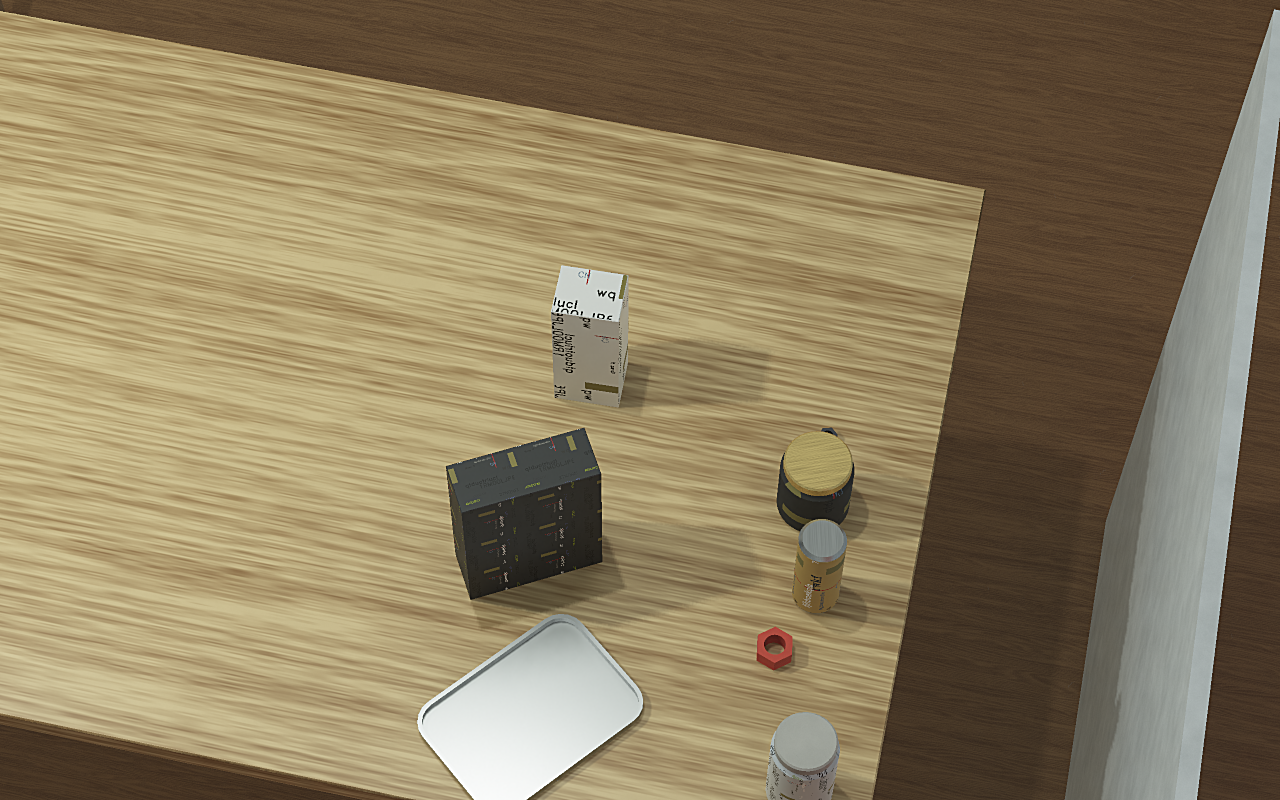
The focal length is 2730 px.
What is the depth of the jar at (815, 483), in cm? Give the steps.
Real size: about 10.0 cm
Opposite edges: (811, 520), (821, 432)
Size in the image = sqrt((821 - 811)^2 + (520 - 432)^2) = 89 px
Depth = focal length * real size / size in the image = 2730 * 10.0 / 89 = 306.7 cm
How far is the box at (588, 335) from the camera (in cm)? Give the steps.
Real size: about 8.5 cm
Opposite edges: (552, 335), (627, 337)
Size in the image = sqrt((627 - 552)^2 + (337 - 335)^2) = 75 px
Depth = focal length * real size / size in the image = 2730 * 8.5 / 75 = 309.4 cm
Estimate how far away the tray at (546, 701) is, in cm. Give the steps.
Real size: about 22.1 cm
Opposite edges: (449, 772), (609, 655)
Size in the image = sqrt((609 - 449)^2 + (772 - 655)^2) = 198 px
Depth = focal length * real size / size in the image = 2730 * 22.1 / 198 = 304.7 cm
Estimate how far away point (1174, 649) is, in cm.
275.8
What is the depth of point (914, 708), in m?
3.857
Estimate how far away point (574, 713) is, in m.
2.997
